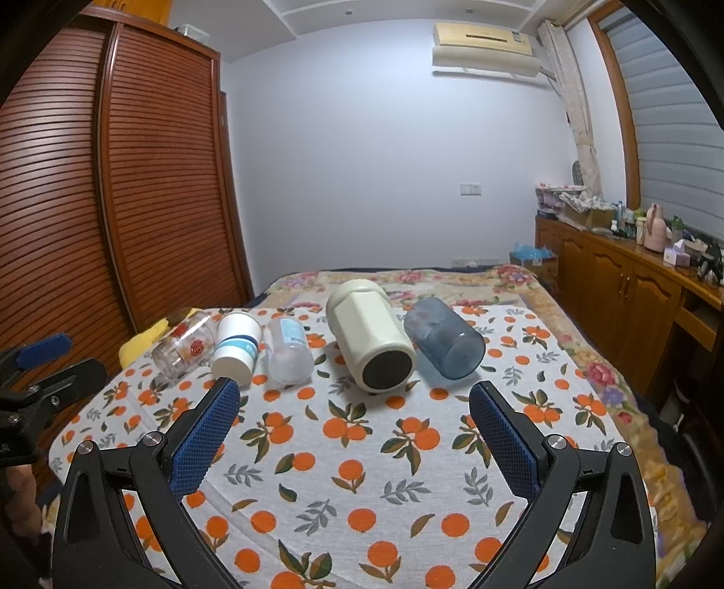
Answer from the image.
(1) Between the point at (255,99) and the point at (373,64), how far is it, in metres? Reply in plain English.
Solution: Straight line: 1.05 m.
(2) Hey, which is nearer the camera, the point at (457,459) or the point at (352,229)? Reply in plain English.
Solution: The point at (457,459).
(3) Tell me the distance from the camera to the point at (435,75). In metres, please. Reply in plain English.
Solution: Approximately 1.61 m.
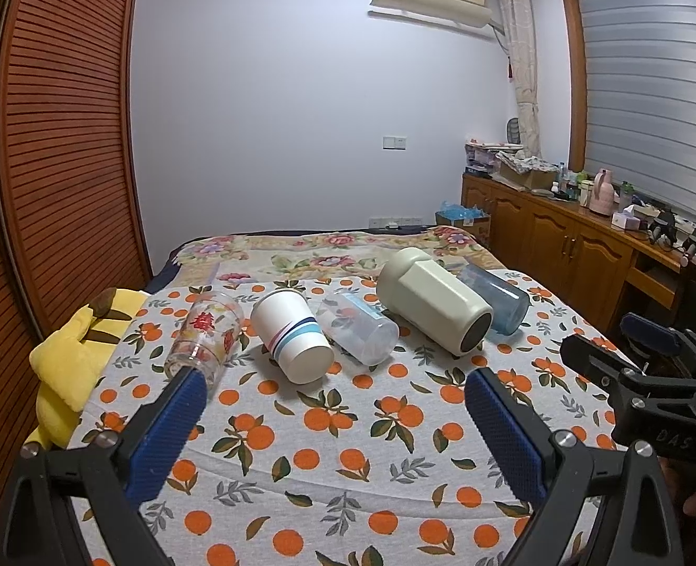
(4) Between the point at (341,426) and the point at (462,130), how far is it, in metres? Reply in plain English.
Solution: Straight line: 2.52 m.
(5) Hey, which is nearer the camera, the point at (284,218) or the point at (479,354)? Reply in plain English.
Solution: The point at (479,354).
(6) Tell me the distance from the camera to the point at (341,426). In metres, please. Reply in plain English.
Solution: Approximately 0.27 m.
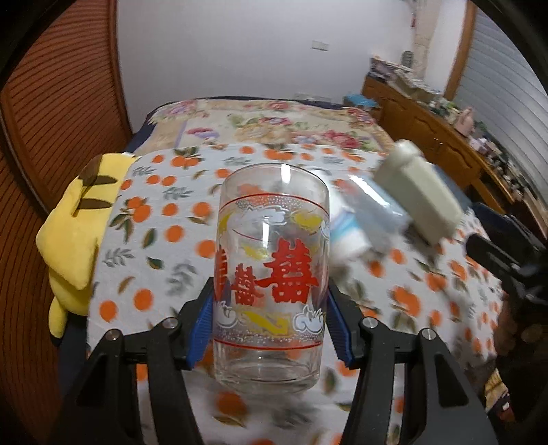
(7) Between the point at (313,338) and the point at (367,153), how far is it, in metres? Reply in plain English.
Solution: Straight line: 0.38 m.
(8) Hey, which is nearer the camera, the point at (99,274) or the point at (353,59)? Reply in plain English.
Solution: The point at (99,274).
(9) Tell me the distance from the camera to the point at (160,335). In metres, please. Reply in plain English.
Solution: Approximately 0.06 m.
